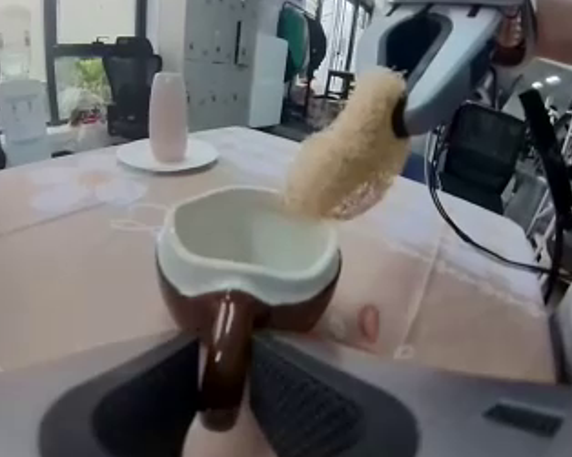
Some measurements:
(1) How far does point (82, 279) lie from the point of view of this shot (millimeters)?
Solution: 161
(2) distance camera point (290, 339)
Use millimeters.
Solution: 104
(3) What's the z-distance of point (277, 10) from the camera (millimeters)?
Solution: 2381
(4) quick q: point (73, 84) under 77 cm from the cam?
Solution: no
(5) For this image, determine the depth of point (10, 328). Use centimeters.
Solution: 11.2
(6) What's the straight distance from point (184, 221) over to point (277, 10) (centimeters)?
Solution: 319.1
